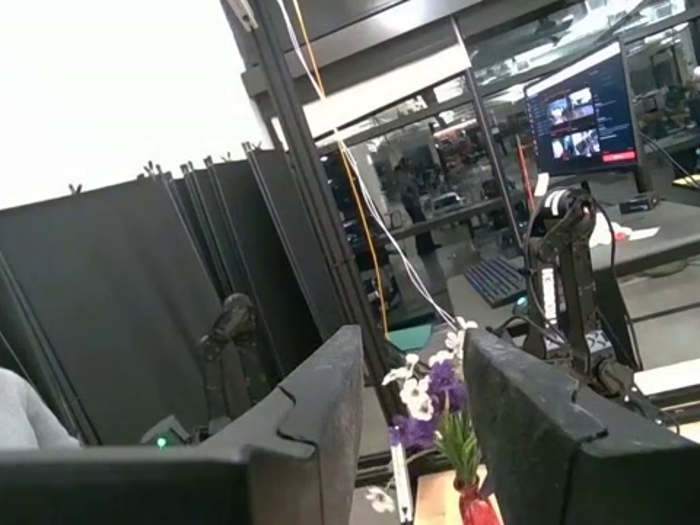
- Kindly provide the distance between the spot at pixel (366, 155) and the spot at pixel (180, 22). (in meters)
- ~1.591 m
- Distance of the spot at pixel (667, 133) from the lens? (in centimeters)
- ~321.3 cm
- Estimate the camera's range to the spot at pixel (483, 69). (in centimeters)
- ~337.8 cm
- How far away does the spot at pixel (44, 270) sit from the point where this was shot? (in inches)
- ~82.0 in
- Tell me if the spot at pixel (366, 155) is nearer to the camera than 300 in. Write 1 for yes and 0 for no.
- 1
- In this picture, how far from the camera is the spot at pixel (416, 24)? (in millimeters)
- ~3359 mm
